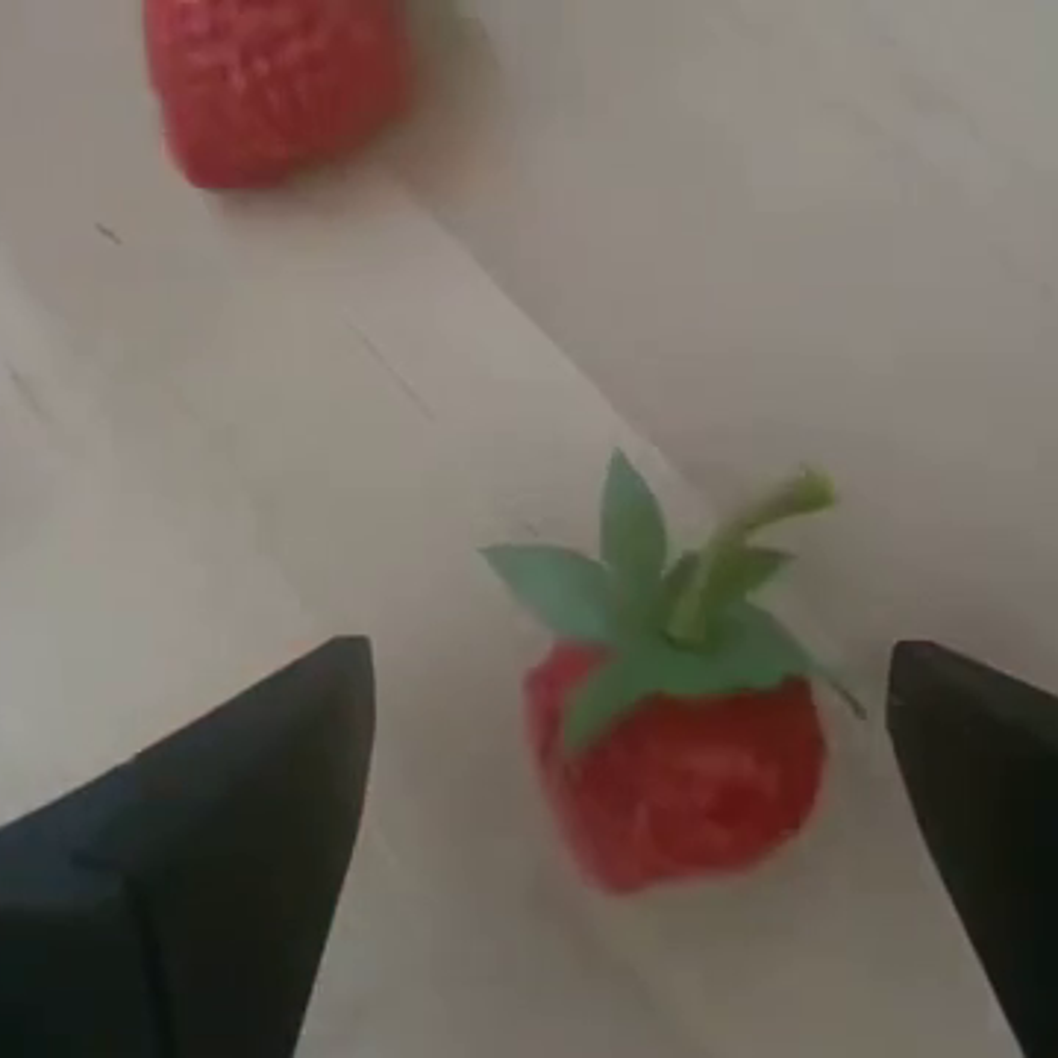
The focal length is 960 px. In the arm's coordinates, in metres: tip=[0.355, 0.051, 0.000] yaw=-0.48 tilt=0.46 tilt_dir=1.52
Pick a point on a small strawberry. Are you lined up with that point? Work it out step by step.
Small strawberry: at (677, 739)
Going straight down, the gripper lands at: (653, 692)
Offset right in the picture ≈ 0.005 m
Offset up in the picture ≈ -0.002 m
Picture right, in the arm's axes = (cos(yaw), sin(yaw)) = (cos(-0.48), sin(-0.48)) = (0.887, -0.462)
Picture up, in the arm's axes = (-sin(yaw), cos(yaw)) = (0.462, 0.887)
Move = offset right × picture right + offset up × picture up = 0.005 × (0.887, -0.462) + (-0.002) × (0.462, 0.887) = (0.004, -0.004) m
Target = tip + move = (0.355, 0.051) + (0.004, -0.004) = (0.359, 0.047) m
Distance to move = √(0.004² + (-0.004)²) = 0.006 m
Lined up (within 0.02 m)? 0.006 < 0.02, so yes
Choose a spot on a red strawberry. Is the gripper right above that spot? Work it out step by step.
Red strawberry: at (280, 72)
Going straight down, the gripper lands at: (653, 692)
Offset right in the picture ≈ -0.042 m
Offset up in the picture ≈ 0.073 m
Picture right, in the arm's axes = (cos(yaw), sin(yaw)) = (cos(-0.48), sin(-0.48)) = (0.887, -0.462)
Picture up, in the arm's axes = (-sin(yaw), cos(yaw)) = (0.462, 0.887)
Move = offset right × picture right + offset up × picture up = -0.042 × (0.887, -0.462) + 0.073 × (0.462, 0.887) = (-0.004, 0.084) m
Target = tip + move = (0.355, 0.051) + (-0.004, 0.084) = (0.351, 0.135) m
Distance to move = √((-0.004)² + 0.084²) = 0.084 m
Lined up (within 0.02 m)? 0.084 ≥ 0.02, so no
